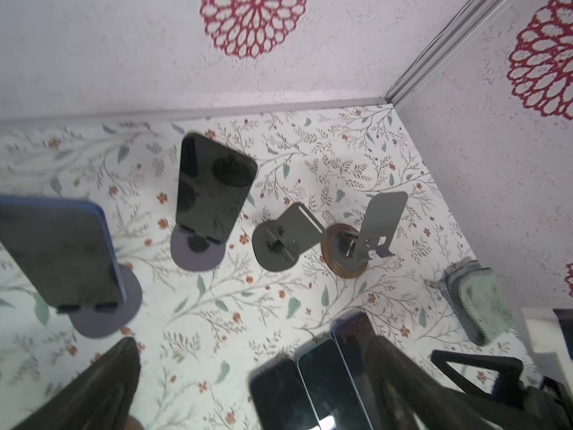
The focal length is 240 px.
**If this photo were mirrored left to right, would the part of the dark grey stand @ [96, 324] end up on the left half? Format: JSON**
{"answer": "no"}

**Panning which way, right or left, would carry the dark grey stand @ [96, 324] out of view before it ever reaches the centre? Format: JSON**
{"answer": "right"}

